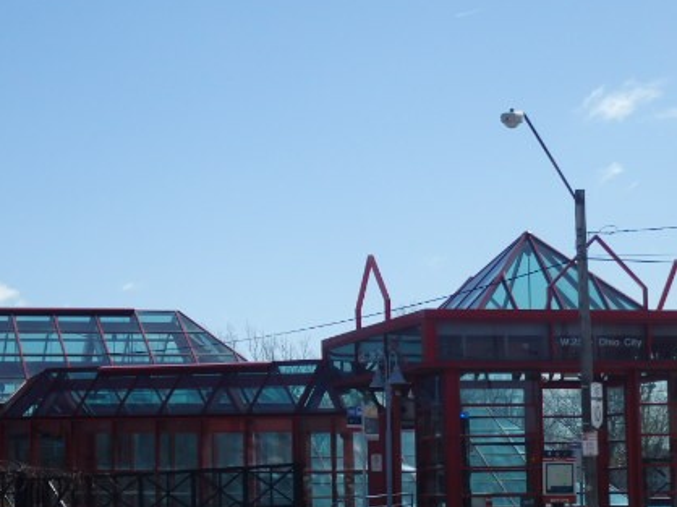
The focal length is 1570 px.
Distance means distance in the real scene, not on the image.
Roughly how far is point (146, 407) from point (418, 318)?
11062 millimetres

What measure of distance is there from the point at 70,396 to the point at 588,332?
20.1 m

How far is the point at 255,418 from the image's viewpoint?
39641 millimetres

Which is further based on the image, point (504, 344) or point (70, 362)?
point (70, 362)

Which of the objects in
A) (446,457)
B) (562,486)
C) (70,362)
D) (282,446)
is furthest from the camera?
(70,362)

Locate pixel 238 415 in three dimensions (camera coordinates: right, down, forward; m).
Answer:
(-2.51, 4.08, 39.56)

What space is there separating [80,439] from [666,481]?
15.8 metres

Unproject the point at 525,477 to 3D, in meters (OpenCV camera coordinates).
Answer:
(3.93, 4.70, 33.13)

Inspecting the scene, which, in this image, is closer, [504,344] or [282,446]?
[504,344]

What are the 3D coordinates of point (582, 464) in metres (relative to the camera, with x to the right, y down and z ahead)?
(4.11, 3.55, 26.64)

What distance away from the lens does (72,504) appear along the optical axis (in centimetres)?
3474

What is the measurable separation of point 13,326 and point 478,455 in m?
24.5

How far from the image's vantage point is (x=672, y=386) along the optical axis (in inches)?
1347

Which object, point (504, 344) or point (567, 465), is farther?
point (504, 344)

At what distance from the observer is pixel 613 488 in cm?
3470

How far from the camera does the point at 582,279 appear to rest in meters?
25.7

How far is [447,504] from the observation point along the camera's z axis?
32.6 metres

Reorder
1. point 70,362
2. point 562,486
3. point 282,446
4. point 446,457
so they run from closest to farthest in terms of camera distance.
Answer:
point 562,486, point 446,457, point 282,446, point 70,362

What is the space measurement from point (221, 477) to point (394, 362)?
21.7 ft

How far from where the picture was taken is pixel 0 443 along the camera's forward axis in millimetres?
44362

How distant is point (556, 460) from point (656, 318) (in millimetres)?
7792

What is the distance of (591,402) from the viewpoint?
25.0m

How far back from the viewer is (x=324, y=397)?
3969 cm
